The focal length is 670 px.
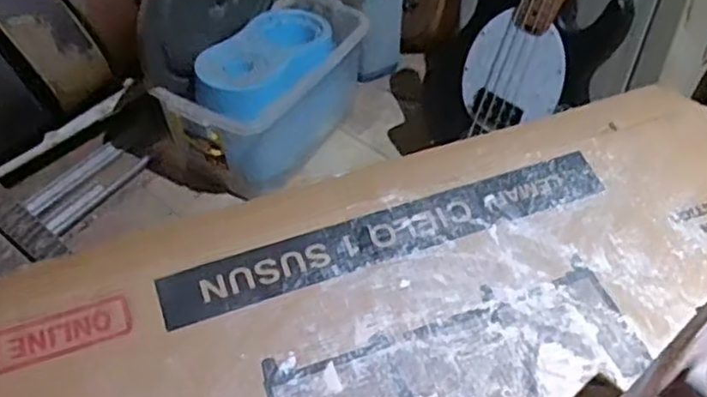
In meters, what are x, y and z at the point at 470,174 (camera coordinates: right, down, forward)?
(0.136, -0.028, 0.780)

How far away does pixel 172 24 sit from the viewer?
1137mm

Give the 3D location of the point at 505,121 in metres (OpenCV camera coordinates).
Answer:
(0.259, -0.131, 1.147)

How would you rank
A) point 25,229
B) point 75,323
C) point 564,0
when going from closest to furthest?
1. point 75,323
2. point 564,0
3. point 25,229

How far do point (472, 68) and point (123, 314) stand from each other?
74.8 cm

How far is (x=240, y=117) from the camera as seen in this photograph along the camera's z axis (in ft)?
3.964

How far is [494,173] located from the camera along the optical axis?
0.780 m

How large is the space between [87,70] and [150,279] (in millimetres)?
694

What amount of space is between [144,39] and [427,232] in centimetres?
66.0

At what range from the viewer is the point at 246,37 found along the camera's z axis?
51.21 inches

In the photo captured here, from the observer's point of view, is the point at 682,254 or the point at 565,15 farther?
the point at 565,15

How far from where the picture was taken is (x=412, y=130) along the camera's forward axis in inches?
55.72

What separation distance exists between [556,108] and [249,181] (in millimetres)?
560

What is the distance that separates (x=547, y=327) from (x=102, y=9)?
1041 millimetres

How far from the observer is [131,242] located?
73.9 centimetres

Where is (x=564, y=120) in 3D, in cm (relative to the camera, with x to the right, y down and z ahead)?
(26.2, -9.7, 83.8)

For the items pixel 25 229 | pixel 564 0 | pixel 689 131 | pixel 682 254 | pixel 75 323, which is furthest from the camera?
pixel 25 229

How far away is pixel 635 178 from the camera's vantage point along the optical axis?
2.554 ft

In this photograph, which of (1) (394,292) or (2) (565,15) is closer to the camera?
(1) (394,292)

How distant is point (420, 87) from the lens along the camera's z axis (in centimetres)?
151.4

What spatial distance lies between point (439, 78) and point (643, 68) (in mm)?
427

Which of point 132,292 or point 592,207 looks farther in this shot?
point 592,207

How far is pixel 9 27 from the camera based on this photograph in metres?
1.112
